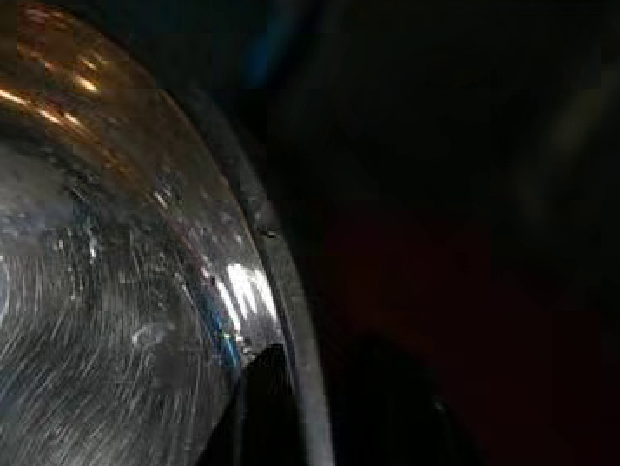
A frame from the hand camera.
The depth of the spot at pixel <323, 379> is 8 cm.
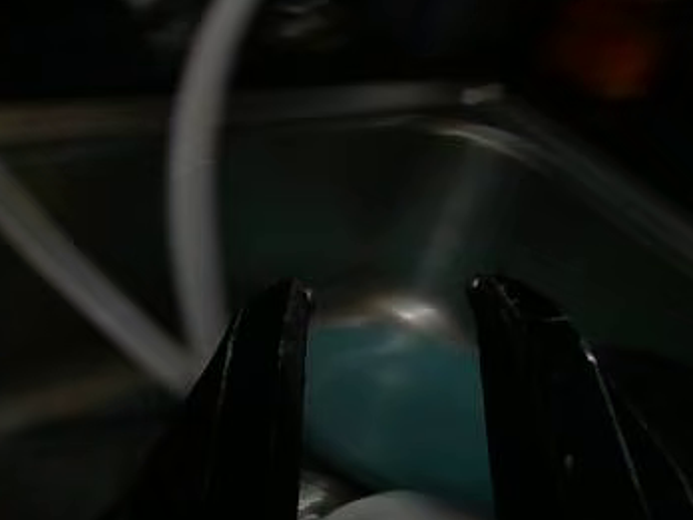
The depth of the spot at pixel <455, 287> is 65 cm.
